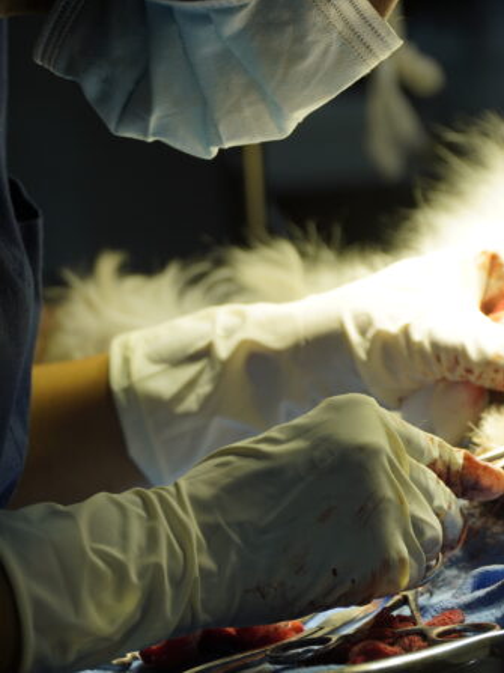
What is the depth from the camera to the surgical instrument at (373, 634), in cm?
142.0
